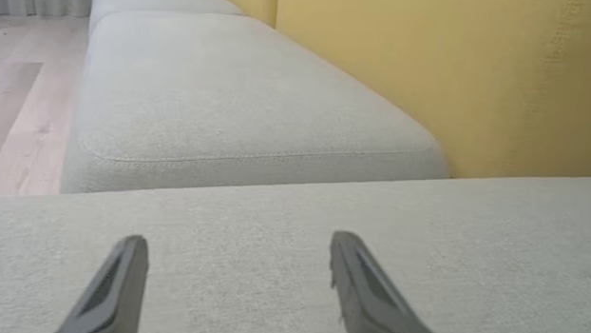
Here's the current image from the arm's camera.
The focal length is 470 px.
0.44 meters: is the point at (x=407, y=52) farther than that from the camera? Answer yes or no.

yes

Distance of the point at (x=4, y=95) from the lens?

1.666 meters

Depth estimate for the point at (x=438, y=250), please.

0.365 meters

I need the actual distance from the point at (x=407, y=52) to the point at (x=438, y=250), not the on-screen one.

0.614 meters

Please tell me the depth of the point at (x=407, y=226) as seen from the camera.

0.397 meters

distance from camera to the point at (x=185, y=311)?

0.270 meters

Q: distance between the point at (x=4, y=95) and the point at (x=294, y=107)?

1.466 meters

Checking: how far is the point at (x=294, y=107) from my camera right now?

0.719 meters

